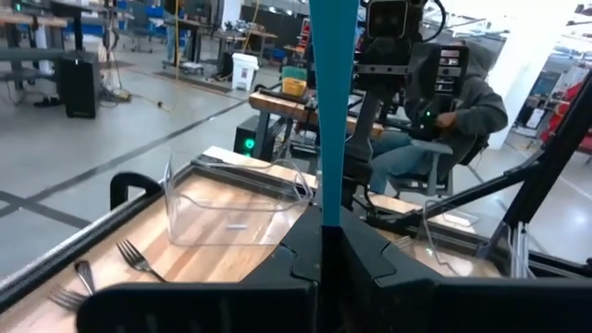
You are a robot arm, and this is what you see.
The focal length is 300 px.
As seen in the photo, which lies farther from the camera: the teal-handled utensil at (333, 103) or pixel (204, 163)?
pixel (204, 163)

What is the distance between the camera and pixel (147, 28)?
approx. 5.40 m

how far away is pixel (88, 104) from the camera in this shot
approx. 3.12 m

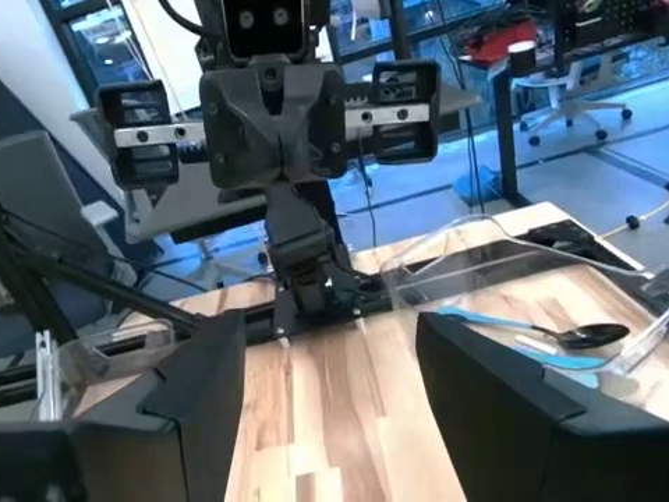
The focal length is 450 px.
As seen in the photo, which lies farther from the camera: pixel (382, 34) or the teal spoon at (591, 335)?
pixel (382, 34)

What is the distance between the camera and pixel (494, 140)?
approx. 3.25 m

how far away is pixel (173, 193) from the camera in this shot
approx. 1.19 m

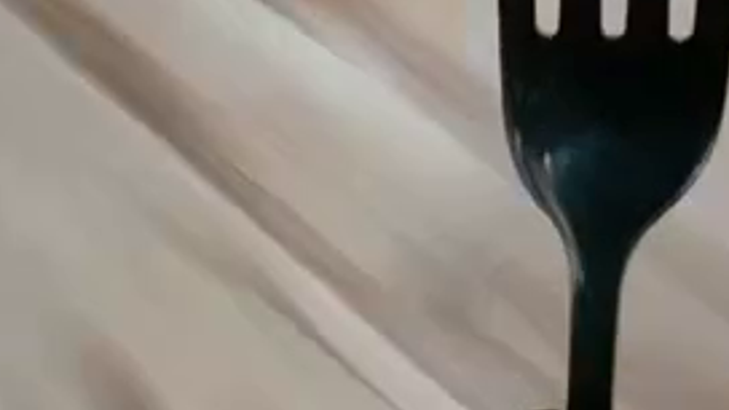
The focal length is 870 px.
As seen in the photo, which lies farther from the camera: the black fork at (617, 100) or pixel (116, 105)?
pixel (116, 105)

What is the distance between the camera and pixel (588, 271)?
approx. 0.09 m

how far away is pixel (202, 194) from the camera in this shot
approx. 0.22 m

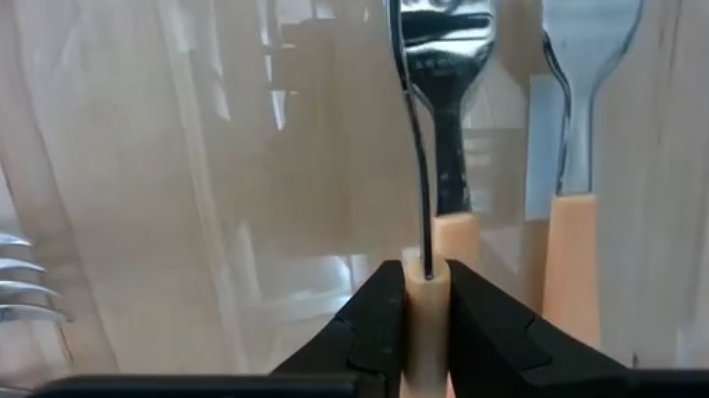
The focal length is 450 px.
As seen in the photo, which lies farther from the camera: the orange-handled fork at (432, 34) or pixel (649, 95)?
pixel (649, 95)

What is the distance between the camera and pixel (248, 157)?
approx. 0.12 m

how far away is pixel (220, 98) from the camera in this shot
approx. 0.12 m

